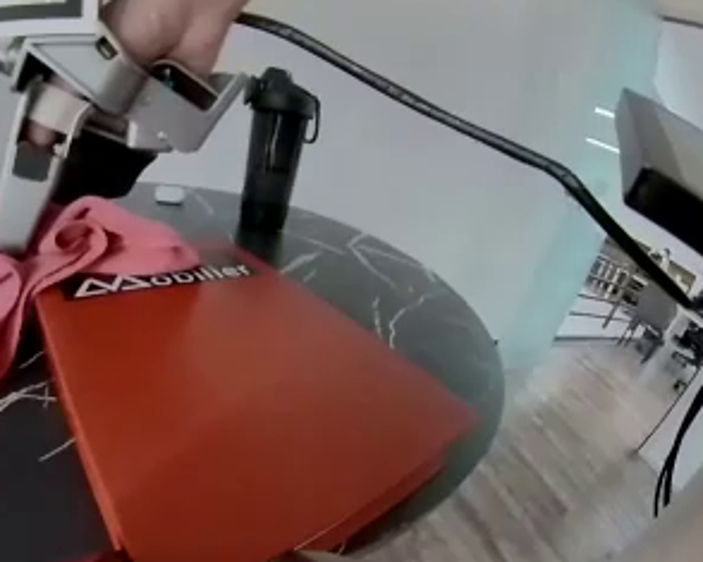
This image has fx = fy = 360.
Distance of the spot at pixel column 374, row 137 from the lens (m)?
1.156 m
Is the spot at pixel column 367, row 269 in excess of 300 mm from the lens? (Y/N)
Y
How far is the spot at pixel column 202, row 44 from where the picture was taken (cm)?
18.4 cm
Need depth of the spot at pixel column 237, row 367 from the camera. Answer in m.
0.134 m
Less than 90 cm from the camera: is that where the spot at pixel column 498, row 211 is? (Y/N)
N
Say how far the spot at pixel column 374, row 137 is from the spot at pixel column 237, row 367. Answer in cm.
112.9 cm
